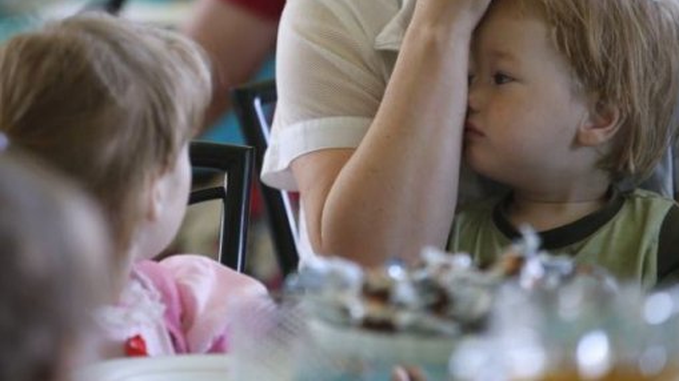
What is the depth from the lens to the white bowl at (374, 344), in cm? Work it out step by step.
Opposite edges: (307, 324), (457, 343)
Physical size parallel to the image plane ≈ 10.4 cm
Apparent size = √((457 − 307)² + (343 − 324)²) = 151 px
Focal length ≈ 4640 px
Depth = focal length × physical size / apparent size = 4640 × 10.4 / 151 = 319.6 cm
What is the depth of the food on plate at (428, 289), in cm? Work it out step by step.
Opposite edges: (304, 312), (604, 273)
Physical size parallel to the image plane ≈ 20.7 cm
Apparent size = √((604 − 304)² + (312 − 273)²) = 303 px
Depth = focal length × physical size / apparent size = 4640 × 20.7 / 303 = 317.0 cm
